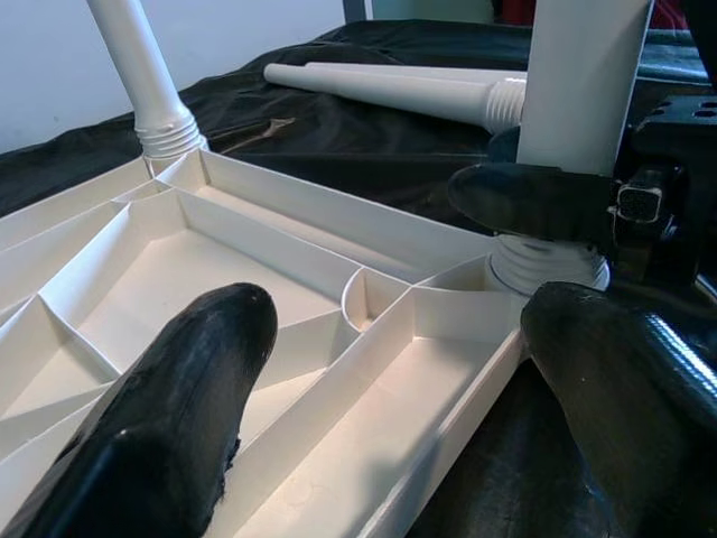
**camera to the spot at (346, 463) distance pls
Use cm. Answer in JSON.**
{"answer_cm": 18.3}

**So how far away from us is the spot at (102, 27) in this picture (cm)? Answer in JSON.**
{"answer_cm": 33.9}

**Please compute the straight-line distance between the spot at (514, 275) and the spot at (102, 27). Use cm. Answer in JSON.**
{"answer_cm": 34.4}

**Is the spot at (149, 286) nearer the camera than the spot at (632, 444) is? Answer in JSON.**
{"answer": false}

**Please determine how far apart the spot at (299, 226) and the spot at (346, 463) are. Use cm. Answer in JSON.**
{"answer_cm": 18.3}

